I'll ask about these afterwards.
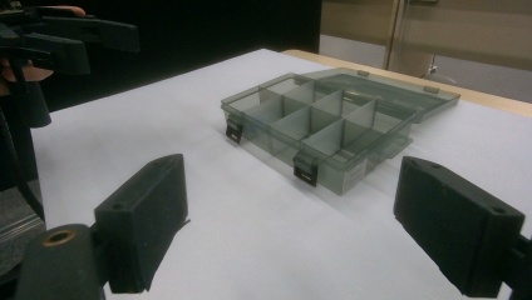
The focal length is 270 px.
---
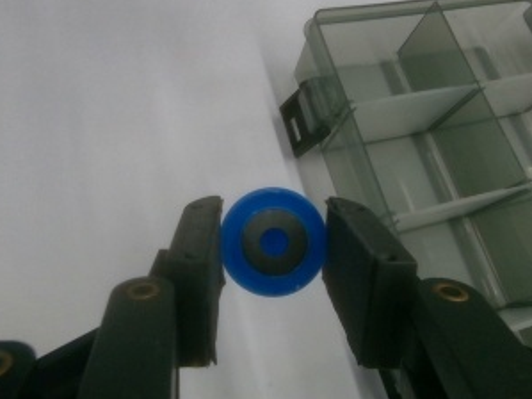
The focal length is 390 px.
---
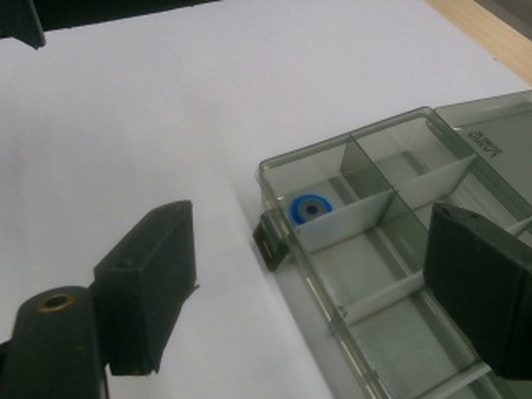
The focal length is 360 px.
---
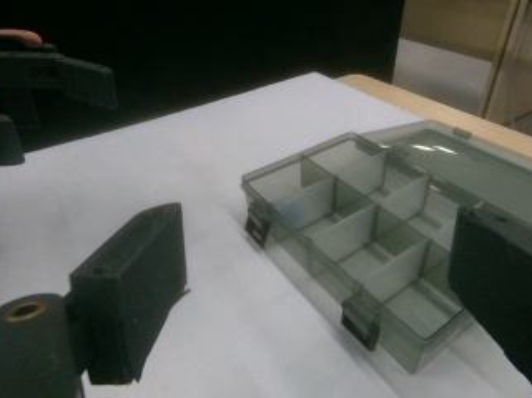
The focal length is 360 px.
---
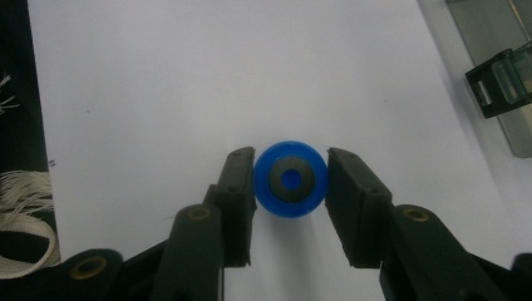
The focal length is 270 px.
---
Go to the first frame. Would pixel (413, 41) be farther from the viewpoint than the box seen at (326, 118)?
Yes
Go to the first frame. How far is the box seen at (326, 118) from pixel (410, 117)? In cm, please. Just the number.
8.5
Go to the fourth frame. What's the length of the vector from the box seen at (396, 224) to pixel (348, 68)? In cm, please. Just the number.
102.7
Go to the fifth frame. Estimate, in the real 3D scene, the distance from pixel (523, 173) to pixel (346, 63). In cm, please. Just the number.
10.9
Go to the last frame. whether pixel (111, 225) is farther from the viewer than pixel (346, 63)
No
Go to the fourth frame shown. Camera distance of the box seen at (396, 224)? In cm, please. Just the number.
26.1
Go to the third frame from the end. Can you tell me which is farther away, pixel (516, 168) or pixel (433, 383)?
pixel (516, 168)
